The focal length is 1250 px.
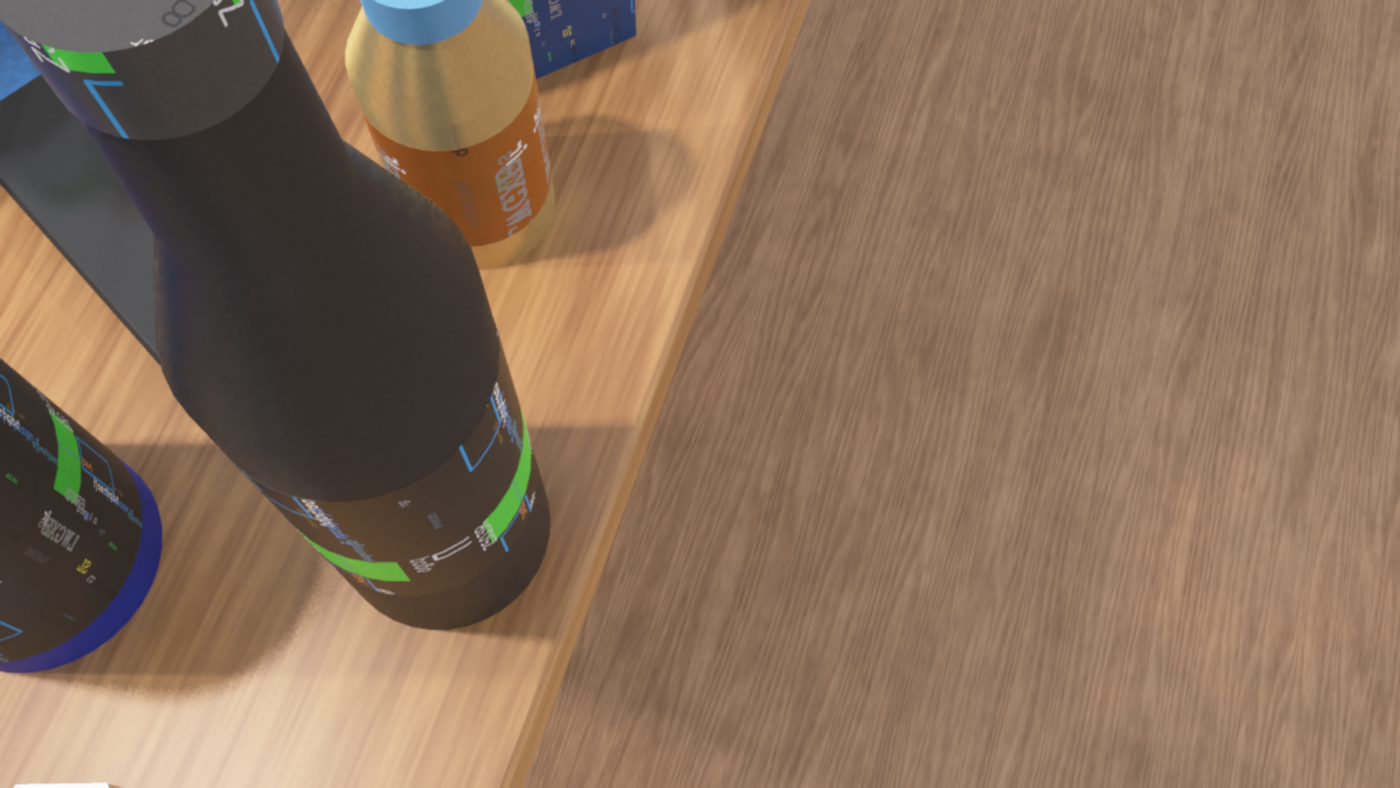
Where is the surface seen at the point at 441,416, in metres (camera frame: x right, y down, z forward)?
(-0.048, 0.004, 0.229)

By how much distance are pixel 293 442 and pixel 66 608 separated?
0.468 feet

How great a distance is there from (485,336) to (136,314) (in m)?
0.188

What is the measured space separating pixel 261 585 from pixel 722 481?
2.742ft

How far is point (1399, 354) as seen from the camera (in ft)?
4.064

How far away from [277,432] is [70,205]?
0.222m

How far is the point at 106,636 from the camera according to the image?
13.44 inches

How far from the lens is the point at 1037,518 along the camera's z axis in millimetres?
1165

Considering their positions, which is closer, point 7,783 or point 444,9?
point 444,9

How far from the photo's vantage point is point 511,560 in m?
0.323

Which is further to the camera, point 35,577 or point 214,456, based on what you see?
point 214,456

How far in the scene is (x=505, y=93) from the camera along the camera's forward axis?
324mm

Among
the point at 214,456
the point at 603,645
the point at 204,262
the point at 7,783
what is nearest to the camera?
the point at 204,262

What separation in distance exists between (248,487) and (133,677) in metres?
0.060

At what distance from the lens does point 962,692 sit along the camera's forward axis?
1.101 m

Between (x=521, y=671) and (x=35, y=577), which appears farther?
(x=521, y=671)

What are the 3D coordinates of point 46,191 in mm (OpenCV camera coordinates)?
(-204, -63, 389)

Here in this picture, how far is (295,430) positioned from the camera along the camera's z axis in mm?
214

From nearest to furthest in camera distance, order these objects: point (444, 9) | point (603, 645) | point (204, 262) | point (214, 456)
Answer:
point (204, 262)
point (444, 9)
point (214, 456)
point (603, 645)

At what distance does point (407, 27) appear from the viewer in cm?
29.9

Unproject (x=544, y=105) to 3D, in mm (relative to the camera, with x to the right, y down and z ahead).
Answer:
(-52, -96, 416)

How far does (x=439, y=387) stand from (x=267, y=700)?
16.0 centimetres

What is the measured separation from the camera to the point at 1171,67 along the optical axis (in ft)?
4.497
